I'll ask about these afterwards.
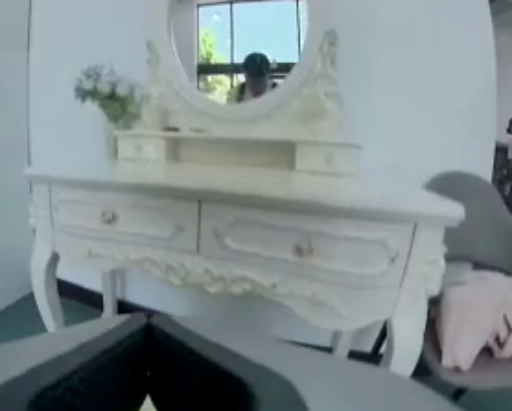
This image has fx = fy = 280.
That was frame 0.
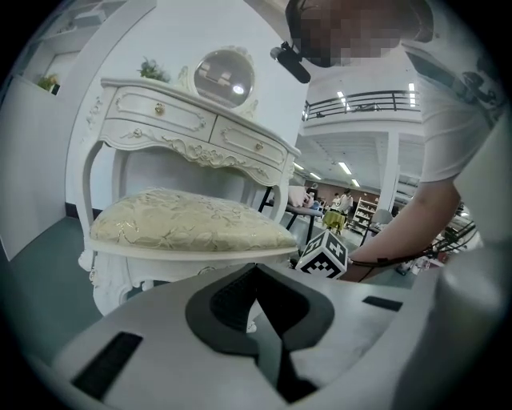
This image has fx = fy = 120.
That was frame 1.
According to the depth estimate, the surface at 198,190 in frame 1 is 81 cm from the camera.
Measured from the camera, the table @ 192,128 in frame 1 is 36 cm away.
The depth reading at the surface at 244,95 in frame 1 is 77 cm.
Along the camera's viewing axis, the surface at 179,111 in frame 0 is 87 cm out.
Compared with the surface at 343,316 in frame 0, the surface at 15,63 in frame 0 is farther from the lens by 25 cm.
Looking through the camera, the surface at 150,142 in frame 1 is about 30 cm away.
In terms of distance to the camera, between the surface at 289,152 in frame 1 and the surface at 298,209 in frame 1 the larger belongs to the surface at 298,209 in frame 1.
